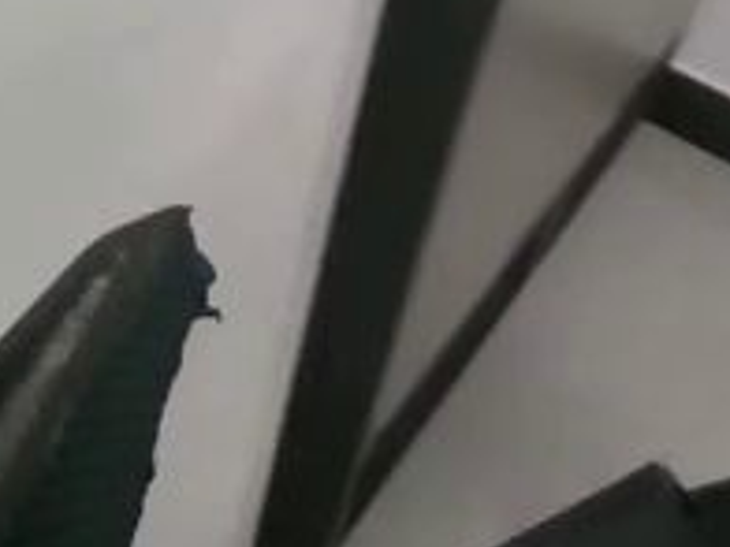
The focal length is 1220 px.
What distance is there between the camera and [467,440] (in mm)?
974

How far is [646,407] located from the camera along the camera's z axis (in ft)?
3.45

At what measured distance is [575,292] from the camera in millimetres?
1099

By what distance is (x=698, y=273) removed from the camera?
118.3 cm

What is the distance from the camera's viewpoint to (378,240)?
1.765 feet

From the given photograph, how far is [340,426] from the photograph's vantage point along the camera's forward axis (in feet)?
2.07

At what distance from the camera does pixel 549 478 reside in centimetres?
96.8
